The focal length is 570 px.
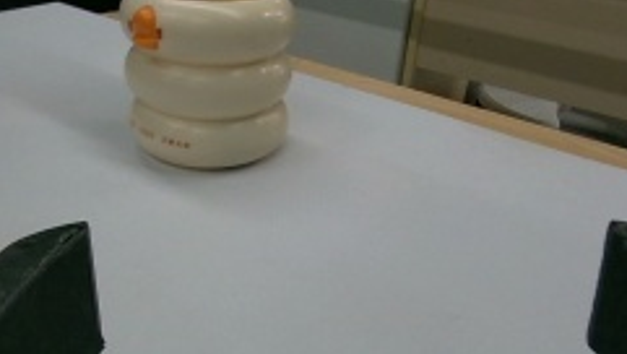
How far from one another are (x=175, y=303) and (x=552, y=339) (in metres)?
0.16

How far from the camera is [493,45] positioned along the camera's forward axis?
1473mm

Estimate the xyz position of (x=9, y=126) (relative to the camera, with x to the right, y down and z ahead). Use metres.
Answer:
(-0.207, -0.034, 0.379)

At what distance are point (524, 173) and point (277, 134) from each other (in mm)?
166

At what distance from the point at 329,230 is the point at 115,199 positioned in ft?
0.39

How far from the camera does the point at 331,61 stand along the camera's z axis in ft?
5.61

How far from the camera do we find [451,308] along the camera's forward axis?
0.25 meters

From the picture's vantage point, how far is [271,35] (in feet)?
1.06

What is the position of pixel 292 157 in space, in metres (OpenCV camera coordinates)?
(-0.014, -0.012, 0.374)

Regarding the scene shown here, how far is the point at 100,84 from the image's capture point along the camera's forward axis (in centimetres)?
46.1

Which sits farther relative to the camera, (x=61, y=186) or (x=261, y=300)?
(x=61, y=186)

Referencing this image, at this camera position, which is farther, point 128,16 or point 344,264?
point 128,16

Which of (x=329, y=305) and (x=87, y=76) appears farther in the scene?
(x=87, y=76)

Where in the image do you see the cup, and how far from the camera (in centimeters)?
[206, 74], 31.7 centimeters

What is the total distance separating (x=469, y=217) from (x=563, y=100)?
49.13 inches

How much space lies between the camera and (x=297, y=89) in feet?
1.60

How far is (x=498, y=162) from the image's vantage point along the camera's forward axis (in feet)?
1.28

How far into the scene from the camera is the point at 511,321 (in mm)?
248
